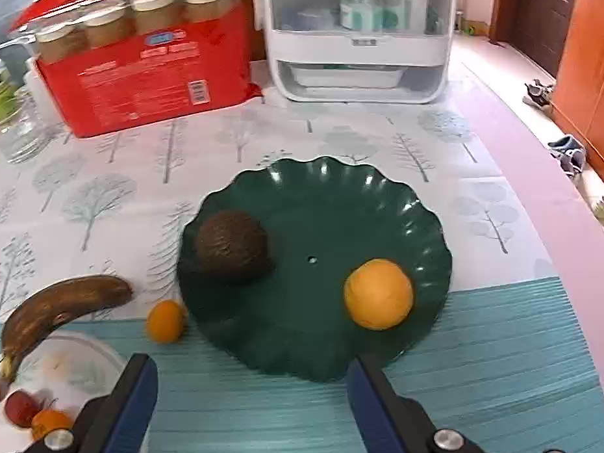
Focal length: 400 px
Looking at the dark brown avocado-looking fruit, how wide is it? (Unit: centimetres) Tell me briefly.
Answer: Looks like 6.0 cm.
In this image, is the dark green scalloped plate narrower than 10 cm?
Answer: no
Please compare the orange and the dark green scalloped plate and say which is nearer to the camera. Answer in a sentence.
Answer: The orange is closer to the camera.
The dark brown avocado-looking fruit is how far from the camera? (Unit: centimetres) Tell me briefly.
Answer: Maybe 31.2 cm.
